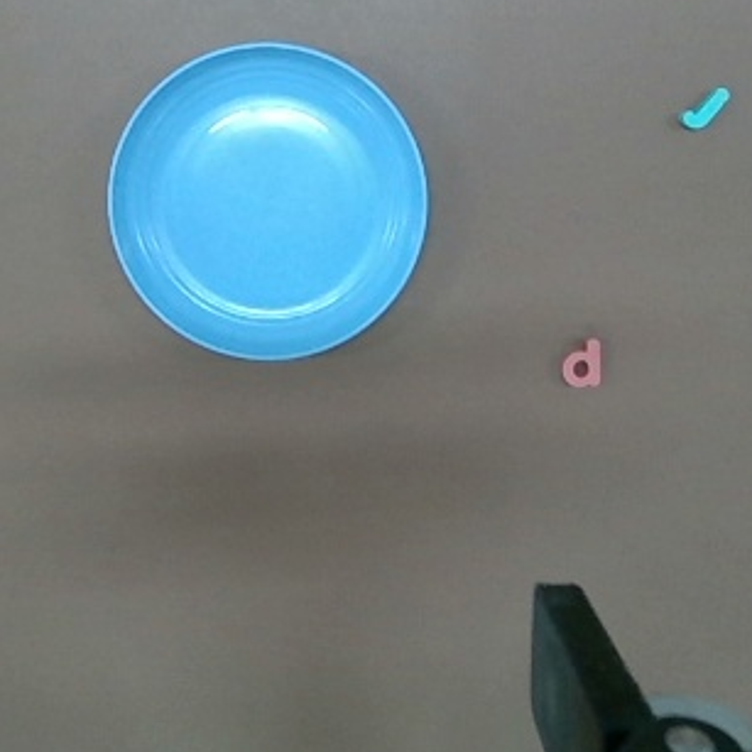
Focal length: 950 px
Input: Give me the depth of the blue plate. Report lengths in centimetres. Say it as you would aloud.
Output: Sixty-one centimetres
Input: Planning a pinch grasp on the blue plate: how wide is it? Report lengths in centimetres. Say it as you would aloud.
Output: Twenty centimetres
